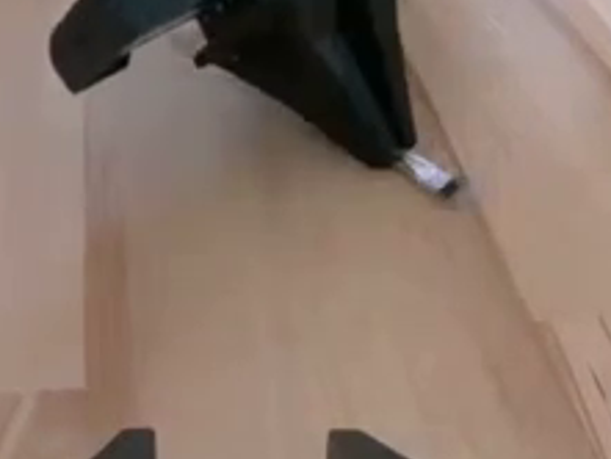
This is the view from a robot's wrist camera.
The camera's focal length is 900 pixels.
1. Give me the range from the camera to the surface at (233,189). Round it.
around 33 centimeters
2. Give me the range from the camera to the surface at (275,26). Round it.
around 32 centimeters
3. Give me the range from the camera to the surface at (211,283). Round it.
around 29 centimeters
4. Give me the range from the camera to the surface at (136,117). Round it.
around 36 centimeters
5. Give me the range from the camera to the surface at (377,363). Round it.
around 27 centimeters
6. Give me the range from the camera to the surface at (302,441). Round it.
around 25 centimeters
